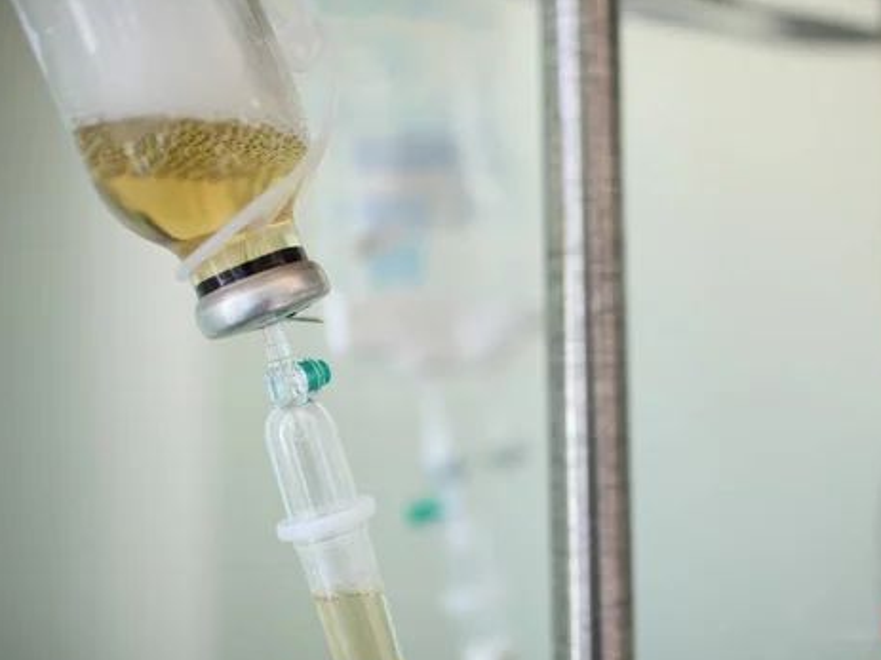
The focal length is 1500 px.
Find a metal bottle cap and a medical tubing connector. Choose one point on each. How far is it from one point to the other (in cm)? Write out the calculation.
Metal bottle cap: pixel (261, 299), depth ~ 35.2 cm
Medical tubing connector: pixel (330, 531), depth ~ 36.8 cm
Difference across the image ~ 5.8 cm
Depth difference = 36.8 - 35.2 = 1.6 cm
Distance = sqrt(difference across the image**2 + depth difference**2) = sqrt(5.8**2 + 1.6**2) = 6.0 cm
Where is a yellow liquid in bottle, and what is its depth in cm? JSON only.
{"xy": [193, 181], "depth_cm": 35.6}
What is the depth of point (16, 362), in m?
0.494
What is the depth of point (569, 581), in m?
0.409
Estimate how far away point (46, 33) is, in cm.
36.3
